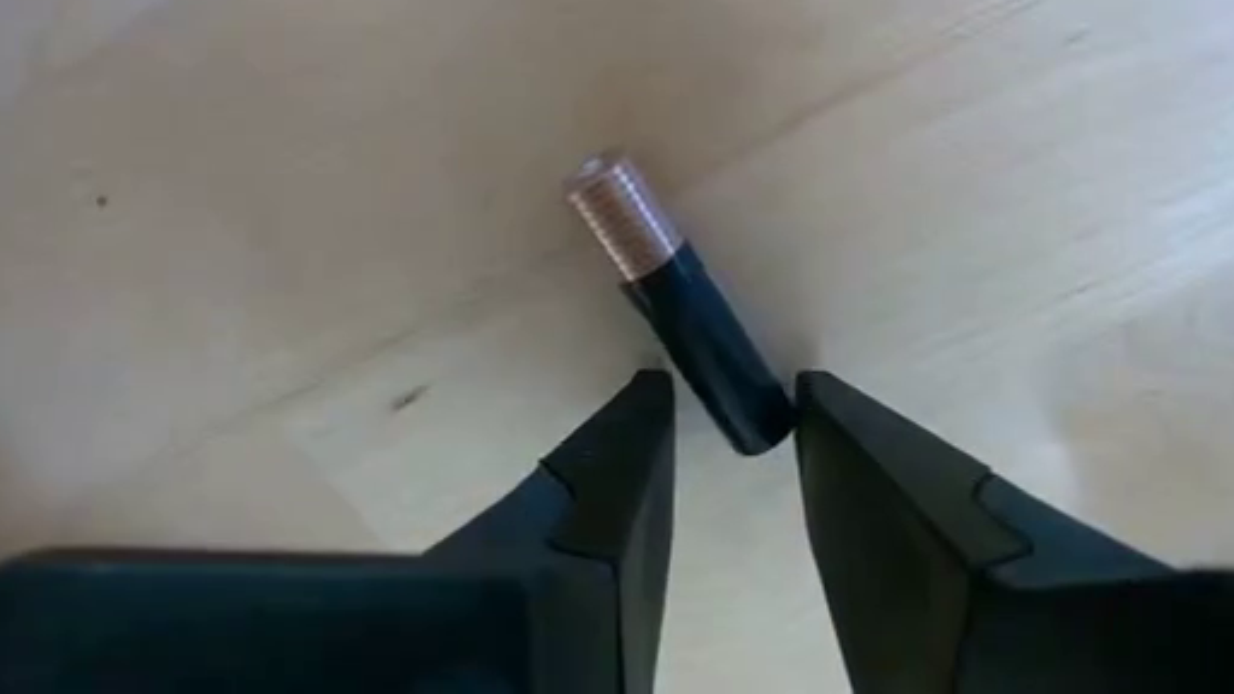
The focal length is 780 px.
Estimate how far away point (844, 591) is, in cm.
8.2
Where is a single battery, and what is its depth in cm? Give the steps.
Position in the image: (680, 309)
Edge pixels: (588, 161), (773, 446)
Apparent size = √((773 - 588)² + (446 - 161)²) = 340 px
Actual size ≈ 4.5 cm
Depth = focal length · actual size / apparent size = 780 · 4.5 / 340 = 10.3 cm
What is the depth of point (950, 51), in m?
0.09
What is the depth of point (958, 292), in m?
0.10
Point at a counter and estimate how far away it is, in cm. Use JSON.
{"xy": [1015, 114], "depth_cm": 9.4}
